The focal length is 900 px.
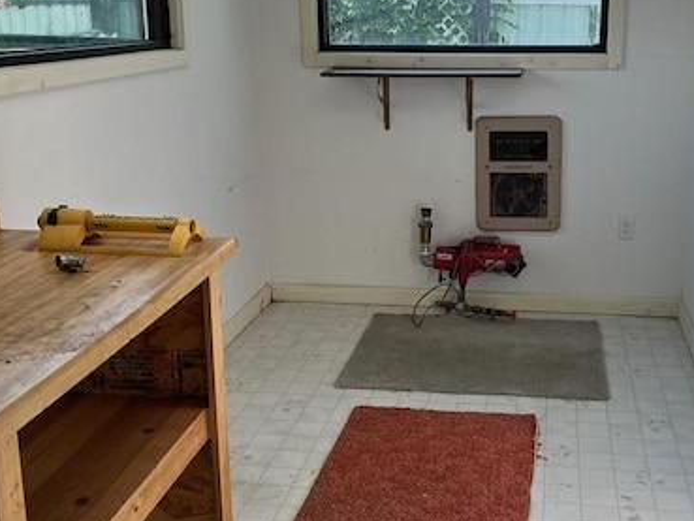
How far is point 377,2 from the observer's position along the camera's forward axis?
13.2 feet

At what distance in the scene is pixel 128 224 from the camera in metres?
2.10

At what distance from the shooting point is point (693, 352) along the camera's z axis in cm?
356

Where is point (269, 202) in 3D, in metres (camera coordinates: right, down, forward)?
(-0.36, -0.28, 4.33)

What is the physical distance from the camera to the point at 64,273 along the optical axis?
73.7 inches

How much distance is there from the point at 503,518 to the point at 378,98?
85.6 inches

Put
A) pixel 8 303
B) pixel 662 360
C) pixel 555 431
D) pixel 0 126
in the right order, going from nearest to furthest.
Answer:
1. pixel 8 303
2. pixel 0 126
3. pixel 555 431
4. pixel 662 360

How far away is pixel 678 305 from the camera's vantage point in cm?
400

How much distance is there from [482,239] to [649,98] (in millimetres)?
972

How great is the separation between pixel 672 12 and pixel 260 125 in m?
1.91

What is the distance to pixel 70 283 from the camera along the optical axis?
5.95ft

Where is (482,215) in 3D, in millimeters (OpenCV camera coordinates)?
(626, -209, 4105)

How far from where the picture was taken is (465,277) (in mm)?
4042

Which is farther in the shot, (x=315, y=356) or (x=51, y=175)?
(x=315, y=356)

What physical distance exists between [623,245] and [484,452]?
61.6 inches

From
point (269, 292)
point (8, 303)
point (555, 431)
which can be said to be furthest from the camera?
point (269, 292)

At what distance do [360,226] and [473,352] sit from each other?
0.92 metres

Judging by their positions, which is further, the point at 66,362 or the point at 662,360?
the point at 662,360

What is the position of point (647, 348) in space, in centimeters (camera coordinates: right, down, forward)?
(126, 37, 368)

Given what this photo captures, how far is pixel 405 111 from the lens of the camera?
408 centimetres

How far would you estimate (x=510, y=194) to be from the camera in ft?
13.3

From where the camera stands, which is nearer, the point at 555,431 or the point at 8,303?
the point at 8,303

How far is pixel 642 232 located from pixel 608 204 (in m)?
0.20
